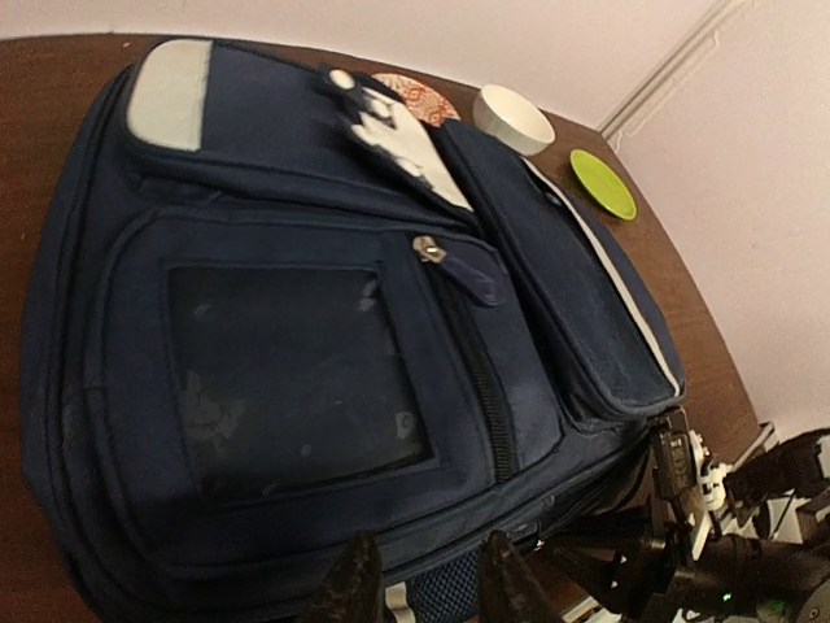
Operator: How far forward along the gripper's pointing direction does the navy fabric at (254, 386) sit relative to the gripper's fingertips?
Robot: 5.1cm.
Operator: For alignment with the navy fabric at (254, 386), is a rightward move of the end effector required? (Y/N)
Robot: N.
